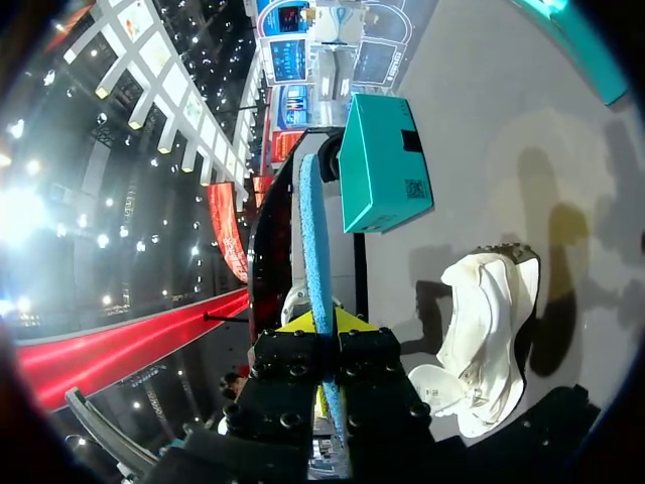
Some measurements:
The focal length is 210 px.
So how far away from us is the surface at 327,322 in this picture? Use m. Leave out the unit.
0.091
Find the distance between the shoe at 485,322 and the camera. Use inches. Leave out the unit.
6.2
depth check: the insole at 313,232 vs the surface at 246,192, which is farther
surface at 246,192
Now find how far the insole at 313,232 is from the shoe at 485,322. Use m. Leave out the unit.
0.201
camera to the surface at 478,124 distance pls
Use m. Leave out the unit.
0.237
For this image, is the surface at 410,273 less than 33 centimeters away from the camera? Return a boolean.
false
